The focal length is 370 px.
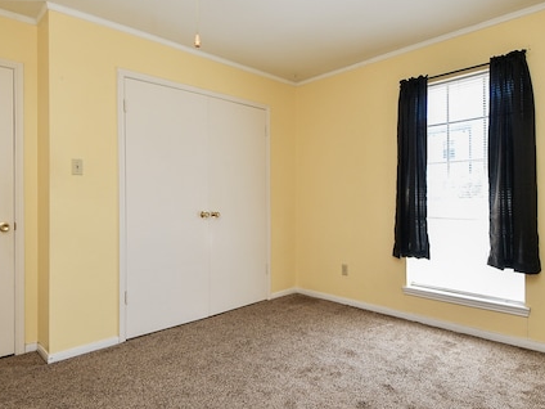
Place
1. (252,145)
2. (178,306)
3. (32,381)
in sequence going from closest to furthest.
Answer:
(32,381)
(178,306)
(252,145)

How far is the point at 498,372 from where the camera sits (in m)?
2.44

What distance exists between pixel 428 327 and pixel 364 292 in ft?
2.26

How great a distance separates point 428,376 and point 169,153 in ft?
8.44

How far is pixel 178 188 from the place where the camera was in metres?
3.27

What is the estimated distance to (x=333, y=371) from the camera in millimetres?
2454

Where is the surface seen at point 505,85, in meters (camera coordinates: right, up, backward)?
(1.75, 0.90, -2.79)

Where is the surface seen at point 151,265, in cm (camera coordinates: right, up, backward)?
(-103, -51, -311)

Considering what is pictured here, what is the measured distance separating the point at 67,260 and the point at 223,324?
142 cm

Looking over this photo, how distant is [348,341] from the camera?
116 inches

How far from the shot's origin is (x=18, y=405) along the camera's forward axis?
2025 mm

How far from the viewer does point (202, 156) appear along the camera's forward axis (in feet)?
11.4

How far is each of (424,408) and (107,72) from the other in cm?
310

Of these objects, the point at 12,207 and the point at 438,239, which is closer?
the point at 12,207

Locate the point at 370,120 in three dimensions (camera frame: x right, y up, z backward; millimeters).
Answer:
(978, 846, -3678)

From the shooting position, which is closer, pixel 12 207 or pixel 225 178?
pixel 12 207

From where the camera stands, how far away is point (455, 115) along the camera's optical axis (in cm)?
317

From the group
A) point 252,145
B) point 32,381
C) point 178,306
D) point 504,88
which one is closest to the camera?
point 32,381

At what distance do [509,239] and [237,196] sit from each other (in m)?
2.39

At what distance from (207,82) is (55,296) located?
223cm

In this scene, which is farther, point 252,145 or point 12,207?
point 252,145

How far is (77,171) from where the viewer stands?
2.68 meters

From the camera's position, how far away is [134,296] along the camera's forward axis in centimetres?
300
